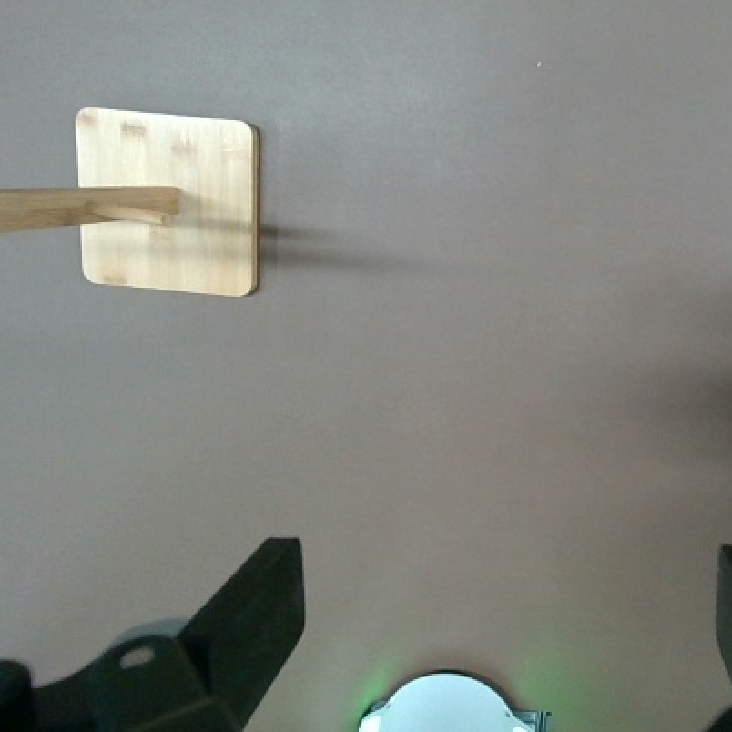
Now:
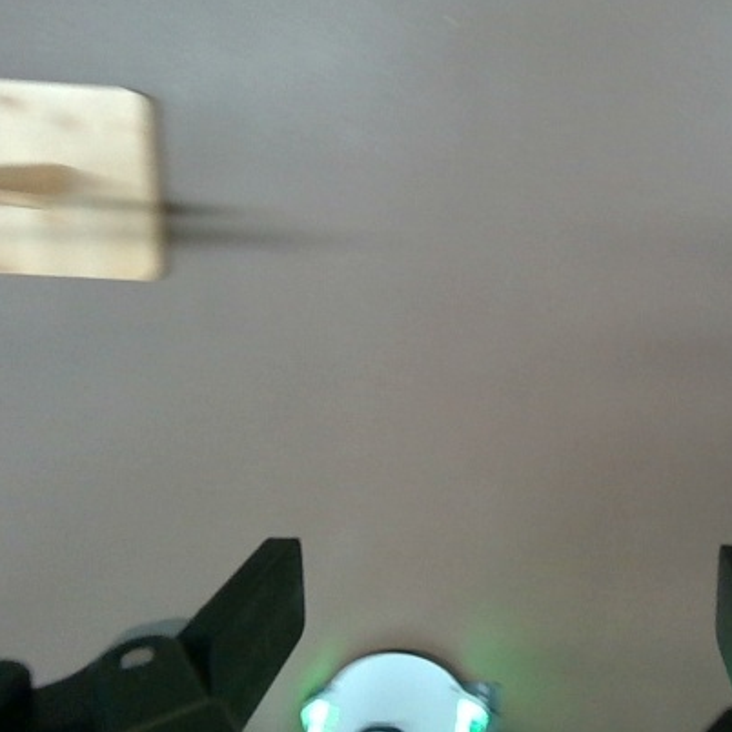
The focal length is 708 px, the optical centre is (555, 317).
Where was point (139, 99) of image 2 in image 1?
[248, 129]
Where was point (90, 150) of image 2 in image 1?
[200, 174]
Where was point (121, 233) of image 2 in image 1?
[221, 252]
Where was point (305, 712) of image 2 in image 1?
[362, 727]
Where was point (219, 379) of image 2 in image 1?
[300, 394]
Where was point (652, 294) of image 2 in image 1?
[721, 329]
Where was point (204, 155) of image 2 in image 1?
[302, 182]
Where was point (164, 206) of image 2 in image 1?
[263, 229]
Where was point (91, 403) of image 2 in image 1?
[181, 411]
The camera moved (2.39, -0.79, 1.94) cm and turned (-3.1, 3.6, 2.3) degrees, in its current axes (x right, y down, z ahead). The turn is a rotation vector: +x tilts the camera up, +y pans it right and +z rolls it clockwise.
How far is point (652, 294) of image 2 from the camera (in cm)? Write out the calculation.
In image 1: (721, 329)
Lens distortion: small
Without the rotation = (721, 329) rotated by (3.1, -3.6, -2.3) degrees = (674, 285)
Shift in x = 674 − 652 = 22 px
Pixels from centre = 674 − 555 = 119 px
Depth = (focal length × move right − pixels from centre × move ahead) ÷ shift = (708 × 2.39 − 119 × 1.94) ÷ 22 = (1692.12 − 230.86) ÷ 22 = 1461.26 ÷ 22 = 66.4 cm
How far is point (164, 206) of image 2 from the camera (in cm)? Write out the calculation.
In image 1: (263, 229)
Lens distortion: small
Without the rotation = (263, 229) rotated by (3.1, -3.6, -2.3) degrees = (203, 200)
Shift in x = 203 − 164 = 39 px
Pixels from centre = 203 − 555 = -352 px
Depth = (focal length × move right − pixels from centre × move ahead) ÷ shift = (708 × 2.39 − (-352) × 1.94) ÷ 39 = (1692.12 − (-682.88)) ÷ 39 = 2375 ÷ 39 = 60.9 cm
